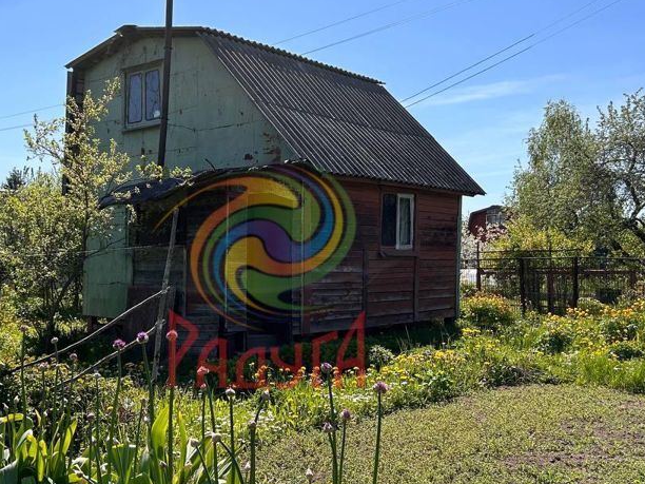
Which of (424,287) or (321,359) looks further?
(424,287)

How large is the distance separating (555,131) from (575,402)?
110 feet

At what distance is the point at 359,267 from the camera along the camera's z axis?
41.4ft

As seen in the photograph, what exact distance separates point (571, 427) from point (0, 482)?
5192mm

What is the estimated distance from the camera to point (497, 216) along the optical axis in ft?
193

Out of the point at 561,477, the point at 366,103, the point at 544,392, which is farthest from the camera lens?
the point at 366,103

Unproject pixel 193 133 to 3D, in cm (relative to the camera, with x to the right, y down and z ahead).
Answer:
(-265, -221, 1297)

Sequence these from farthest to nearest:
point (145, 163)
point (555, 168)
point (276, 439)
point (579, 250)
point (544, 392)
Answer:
point (555, 168)
point (579, 250)
point (145, 163)
point (544, 392)
point (276, 439)

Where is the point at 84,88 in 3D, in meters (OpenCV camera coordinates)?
(-5.59, -3.62, 14.76)

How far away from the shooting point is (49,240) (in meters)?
10.5

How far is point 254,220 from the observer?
36.9 feet

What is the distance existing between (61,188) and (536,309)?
39.6 feet

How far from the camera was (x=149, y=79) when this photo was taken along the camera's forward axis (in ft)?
45.4

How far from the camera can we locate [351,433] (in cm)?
594

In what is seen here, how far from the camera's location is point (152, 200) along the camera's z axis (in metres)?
10.7

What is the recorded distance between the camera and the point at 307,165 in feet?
34.9

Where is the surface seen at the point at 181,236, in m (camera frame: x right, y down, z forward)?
(-2.55, -0.10, 11.39)

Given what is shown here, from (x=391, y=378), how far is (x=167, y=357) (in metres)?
4.12

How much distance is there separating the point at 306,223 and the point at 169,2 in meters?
5.55

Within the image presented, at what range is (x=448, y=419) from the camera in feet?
21.2

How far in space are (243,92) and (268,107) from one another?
57 centimetres
